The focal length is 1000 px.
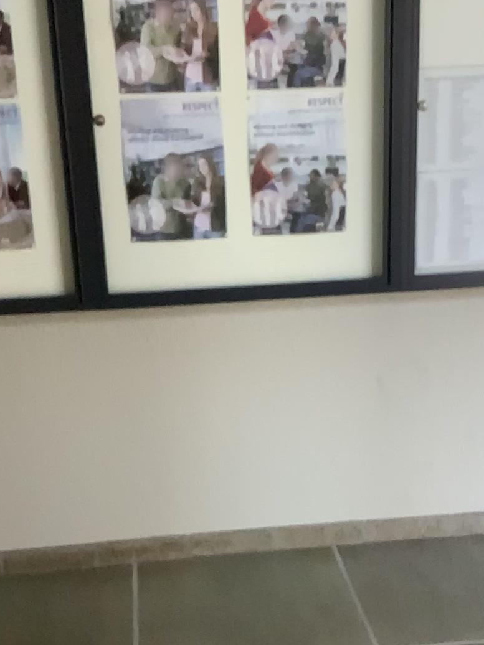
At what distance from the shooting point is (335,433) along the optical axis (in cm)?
333

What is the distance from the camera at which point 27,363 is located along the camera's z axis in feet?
10.4

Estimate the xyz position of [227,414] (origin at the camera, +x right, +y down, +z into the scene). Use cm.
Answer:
(-5, 30, 327)

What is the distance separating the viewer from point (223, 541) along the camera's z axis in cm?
334

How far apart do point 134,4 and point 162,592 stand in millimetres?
1755

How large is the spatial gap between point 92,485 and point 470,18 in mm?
1878

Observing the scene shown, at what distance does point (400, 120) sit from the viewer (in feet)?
10.1

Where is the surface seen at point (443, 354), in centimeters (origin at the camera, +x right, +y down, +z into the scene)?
(66, 11, 330)

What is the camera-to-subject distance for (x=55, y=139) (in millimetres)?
2960

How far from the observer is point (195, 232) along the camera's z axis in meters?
3.11

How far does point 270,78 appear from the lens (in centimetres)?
301

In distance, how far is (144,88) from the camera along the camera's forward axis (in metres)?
2.98

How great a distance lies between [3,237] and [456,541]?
1.78m

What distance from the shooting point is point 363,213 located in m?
3.15

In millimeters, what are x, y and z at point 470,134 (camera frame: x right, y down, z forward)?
(711, -581, 3126)
